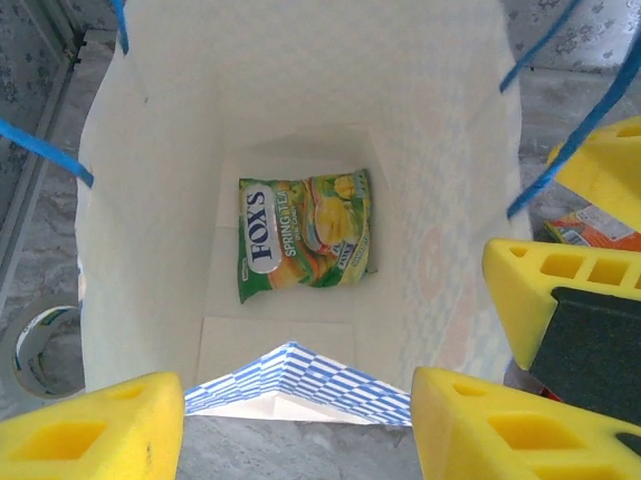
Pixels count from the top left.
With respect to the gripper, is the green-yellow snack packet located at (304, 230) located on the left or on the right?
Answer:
Right.
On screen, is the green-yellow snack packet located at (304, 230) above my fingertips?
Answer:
Yes.
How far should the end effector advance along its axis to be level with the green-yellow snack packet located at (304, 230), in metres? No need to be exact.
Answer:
0.33 metres.
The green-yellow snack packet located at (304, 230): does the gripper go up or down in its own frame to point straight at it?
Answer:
Down.
